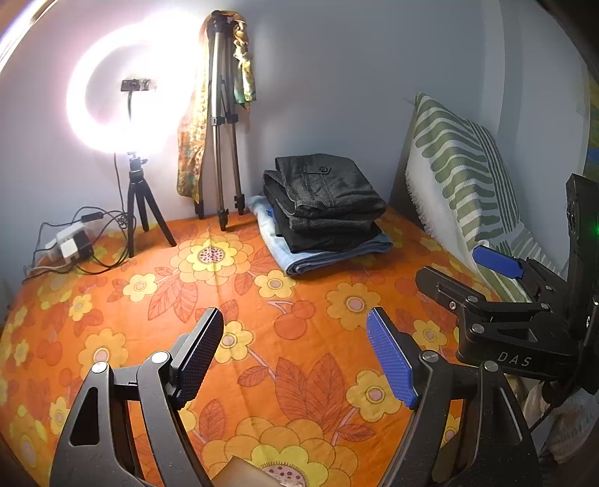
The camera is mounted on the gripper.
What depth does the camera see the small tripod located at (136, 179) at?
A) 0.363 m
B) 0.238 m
A) 0.363 m
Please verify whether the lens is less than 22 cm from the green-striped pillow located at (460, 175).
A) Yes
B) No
B) No
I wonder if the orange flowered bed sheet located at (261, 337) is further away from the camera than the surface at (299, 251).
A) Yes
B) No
B) No
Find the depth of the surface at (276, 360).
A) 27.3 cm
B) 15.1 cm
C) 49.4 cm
A) 27.3 cm
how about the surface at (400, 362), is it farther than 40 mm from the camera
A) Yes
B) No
A) Yes
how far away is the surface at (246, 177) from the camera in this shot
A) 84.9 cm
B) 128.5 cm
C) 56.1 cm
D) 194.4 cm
C) 56.1 cm
